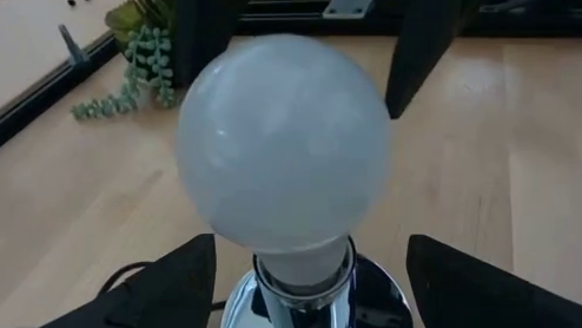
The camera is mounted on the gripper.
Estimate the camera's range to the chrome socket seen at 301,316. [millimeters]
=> roughly 146 mm
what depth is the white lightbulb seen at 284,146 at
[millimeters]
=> roughly 83 mm
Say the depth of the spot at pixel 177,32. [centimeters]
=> roughly 12.4 cm
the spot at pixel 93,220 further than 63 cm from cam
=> no
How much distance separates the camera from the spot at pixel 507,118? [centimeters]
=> roughly 30.9 cm
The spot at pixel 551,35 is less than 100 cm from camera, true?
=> yes
